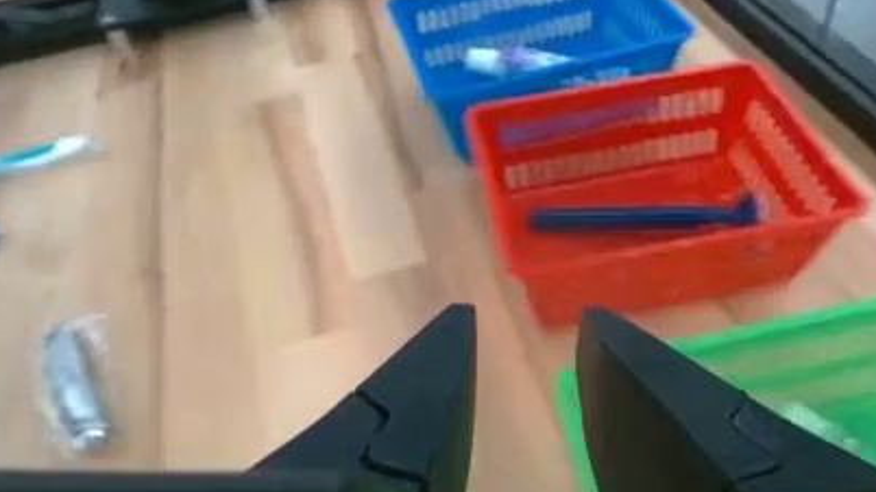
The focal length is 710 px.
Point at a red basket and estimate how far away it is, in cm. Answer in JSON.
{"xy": [685, 173], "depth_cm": 38.2}
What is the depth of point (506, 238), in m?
0.290
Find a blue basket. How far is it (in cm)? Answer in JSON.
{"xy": [530, 22], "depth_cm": 47.0}
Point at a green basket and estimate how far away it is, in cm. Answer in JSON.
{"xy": [870, 392], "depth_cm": 28.1}
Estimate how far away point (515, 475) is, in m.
0.279
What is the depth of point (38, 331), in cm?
34.9
